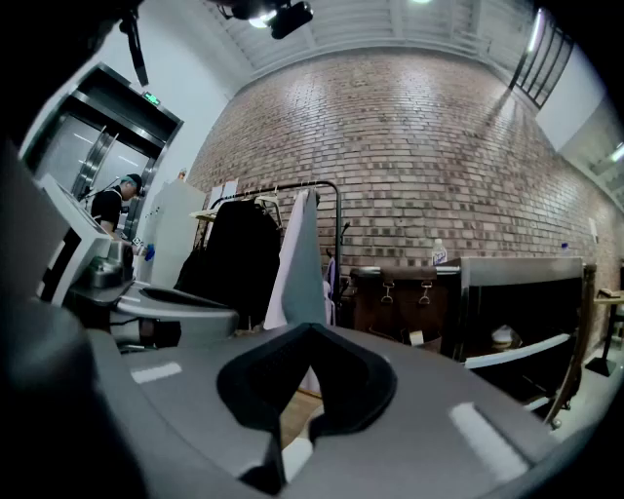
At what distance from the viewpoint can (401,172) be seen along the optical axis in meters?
0.83

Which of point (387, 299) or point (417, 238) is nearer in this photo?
point (387, 299)

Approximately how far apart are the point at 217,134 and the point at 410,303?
10.332 ft

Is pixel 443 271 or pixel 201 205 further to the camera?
pixel 201 205

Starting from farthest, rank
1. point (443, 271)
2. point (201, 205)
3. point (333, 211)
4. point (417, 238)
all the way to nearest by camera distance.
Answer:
point (201, 205)
point (333, 211)
point (417, 238)
point (443, 271)

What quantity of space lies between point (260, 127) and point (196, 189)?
106.1 centimetres

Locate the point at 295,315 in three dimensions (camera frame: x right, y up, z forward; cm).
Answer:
(-5.0, -19.1, 40.3)

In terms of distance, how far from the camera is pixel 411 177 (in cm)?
80.0

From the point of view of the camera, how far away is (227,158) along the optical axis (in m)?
1.51

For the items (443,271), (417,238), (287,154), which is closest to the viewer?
(443,271)

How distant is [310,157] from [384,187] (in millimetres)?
638

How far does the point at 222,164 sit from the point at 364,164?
1663mm

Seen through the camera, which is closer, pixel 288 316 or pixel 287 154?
pixel 288 316

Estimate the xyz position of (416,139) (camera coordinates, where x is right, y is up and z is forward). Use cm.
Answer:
(78.5, 82.9, 82.4)

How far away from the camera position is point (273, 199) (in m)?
0.78

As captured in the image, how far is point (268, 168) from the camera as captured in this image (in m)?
1.21

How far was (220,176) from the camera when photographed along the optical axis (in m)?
1.47

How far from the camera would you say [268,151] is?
1.27m

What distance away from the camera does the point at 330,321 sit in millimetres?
505

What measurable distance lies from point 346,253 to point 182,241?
1.61 metres

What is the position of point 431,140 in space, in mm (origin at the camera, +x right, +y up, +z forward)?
(898, 824, 784)

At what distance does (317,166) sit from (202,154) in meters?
2.27

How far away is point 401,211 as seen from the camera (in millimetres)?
792
